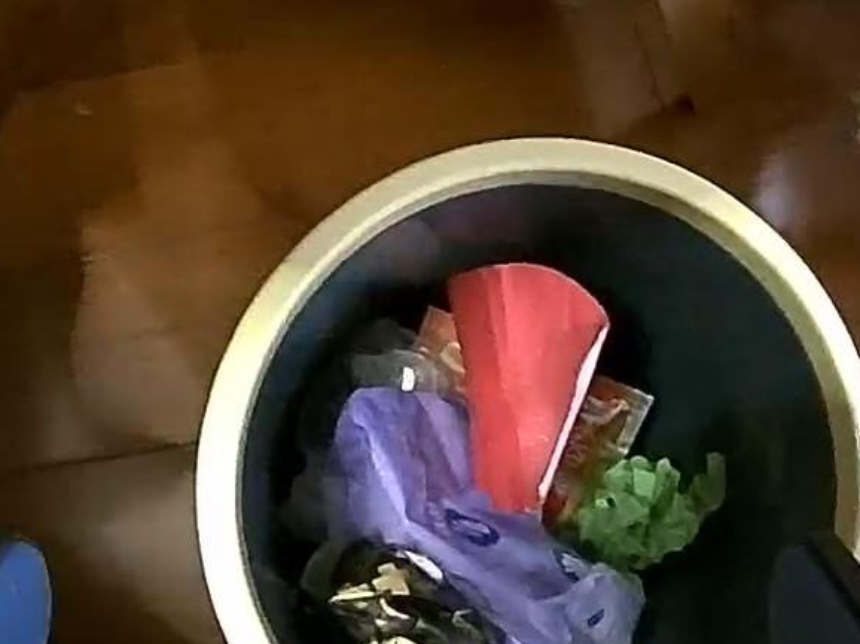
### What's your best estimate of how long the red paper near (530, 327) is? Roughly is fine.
Best guess, 7 cm.

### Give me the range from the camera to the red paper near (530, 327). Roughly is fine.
The depth is 32 cm.

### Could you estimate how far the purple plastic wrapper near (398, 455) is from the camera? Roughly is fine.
Approximately 35 cm.

